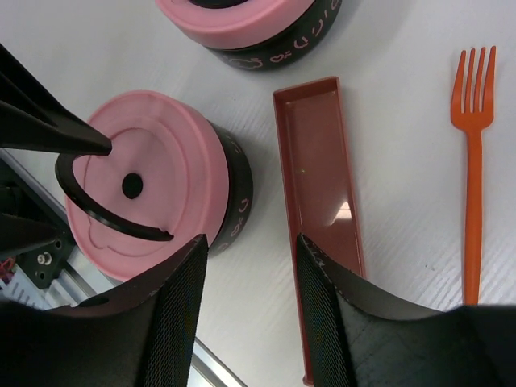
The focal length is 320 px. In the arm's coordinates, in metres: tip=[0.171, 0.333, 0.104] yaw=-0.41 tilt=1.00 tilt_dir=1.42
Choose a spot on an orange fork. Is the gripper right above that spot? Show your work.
Orange fork: pixel (470, 118)
Going straight down, the gripper lands at: (293, 233)
Gap right in the image: about 0.112 m
Gap up in the image: about 0.073 m
Image right, in the arm's axes = (cos(yaw), sin(yaw)) = (cos(-0.41), sin(-0.41)) = (0.917, -0.399)
Image up, in the arm's axes = (-sin(yaw), cos(yaw)) = (0.399, 0.917)
Move = gap right * image right + gap up * image up = 0.112 * (0.917, -0.399) + 0.073 * (0.399, 0.917) = (0.132, 0.022) m
Goal = tip + move = (0.171, 0.333) + (0.132, 0.022) = (0.303, 0.355) m
Distance to move = sqrt(0.132^2 + 0.022^2) = 0.134 m
Lined up (within 0.02 m)? 0.134 >= 0.02, so no
